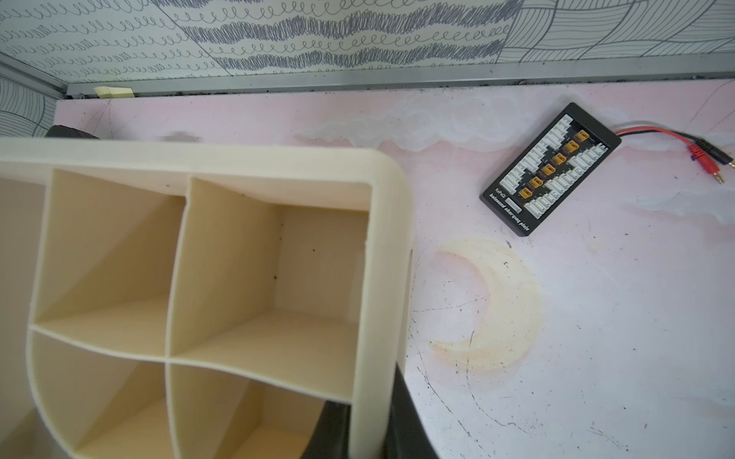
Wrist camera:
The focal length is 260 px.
* **width (the black connector board) (millimeters):** 67
